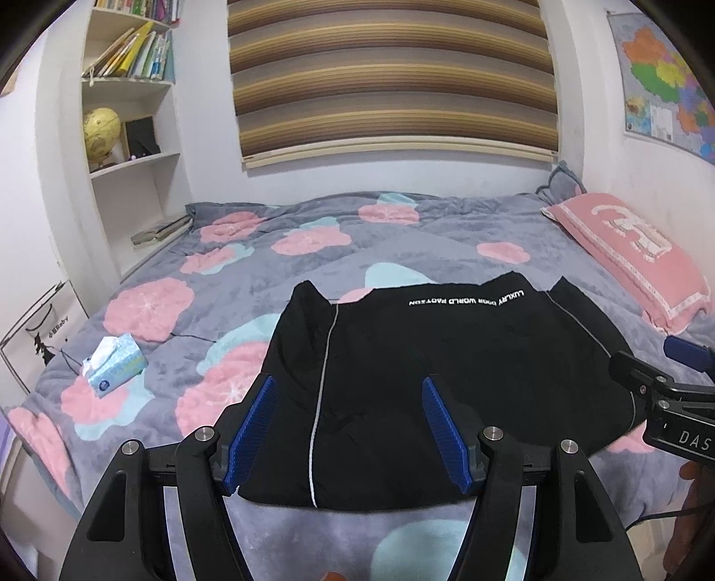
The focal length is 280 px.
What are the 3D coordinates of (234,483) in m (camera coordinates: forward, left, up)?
(0.060, 0.033, -0.051)

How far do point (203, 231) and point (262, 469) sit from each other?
43.64 inches

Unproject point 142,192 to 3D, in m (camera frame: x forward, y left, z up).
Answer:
(0.973, 1.026, 0.538)

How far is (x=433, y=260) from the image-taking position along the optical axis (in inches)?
27.24

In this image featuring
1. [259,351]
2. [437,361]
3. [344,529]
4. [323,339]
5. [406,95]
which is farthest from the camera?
[406,95]

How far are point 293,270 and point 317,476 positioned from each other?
1.822ft

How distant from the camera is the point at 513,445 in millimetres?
64

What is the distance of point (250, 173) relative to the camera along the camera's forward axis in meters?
1.071

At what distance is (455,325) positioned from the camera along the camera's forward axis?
1.065ft

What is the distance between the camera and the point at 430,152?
996mm

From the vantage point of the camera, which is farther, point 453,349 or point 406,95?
point 406,95

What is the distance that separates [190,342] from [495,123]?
129.9 centimetres

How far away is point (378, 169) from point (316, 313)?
882 mm

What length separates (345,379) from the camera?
30.2 centimetres

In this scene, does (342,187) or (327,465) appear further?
(342,187)

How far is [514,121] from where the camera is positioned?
0.837 metres

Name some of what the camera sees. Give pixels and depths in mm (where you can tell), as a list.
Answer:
- tissue pack (115, 364)
- grey quilt (403, 240): 800 mm
- black garment (439, 367): 285 mm

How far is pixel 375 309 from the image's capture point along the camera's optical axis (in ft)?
1.250
